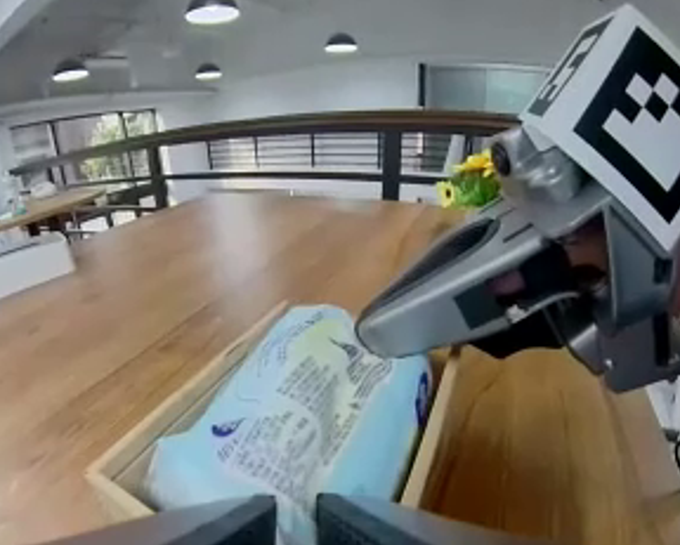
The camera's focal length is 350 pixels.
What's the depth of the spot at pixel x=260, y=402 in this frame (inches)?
Approx. 5.4 inches.
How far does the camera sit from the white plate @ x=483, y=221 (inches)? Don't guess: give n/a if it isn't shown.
n/a
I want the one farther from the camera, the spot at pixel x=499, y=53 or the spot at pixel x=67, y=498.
The spot at pixel x=499, y=53.
